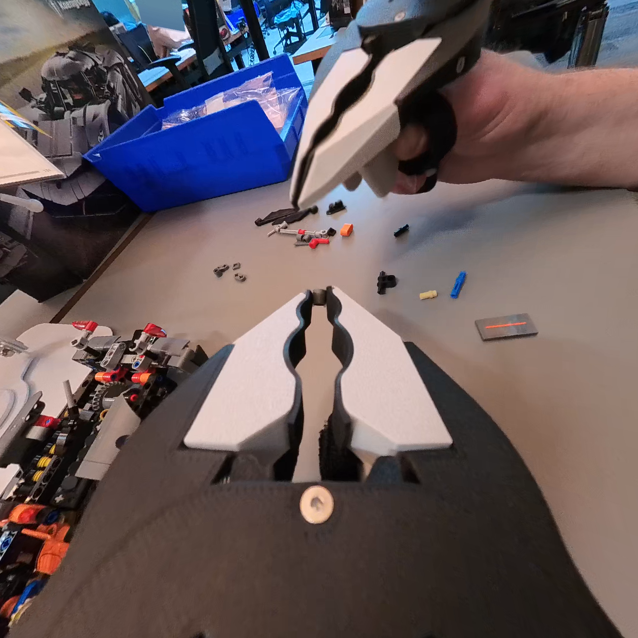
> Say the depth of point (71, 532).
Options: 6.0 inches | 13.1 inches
6.0 inches
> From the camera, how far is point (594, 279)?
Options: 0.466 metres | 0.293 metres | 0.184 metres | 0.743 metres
0.184 metres
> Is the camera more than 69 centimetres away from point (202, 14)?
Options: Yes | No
Yes
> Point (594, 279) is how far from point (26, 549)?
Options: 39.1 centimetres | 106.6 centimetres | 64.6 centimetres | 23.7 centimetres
39.1 centimetres
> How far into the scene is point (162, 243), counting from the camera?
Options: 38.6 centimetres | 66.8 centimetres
38.6 centimetres
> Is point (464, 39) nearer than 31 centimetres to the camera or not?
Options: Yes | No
Yes
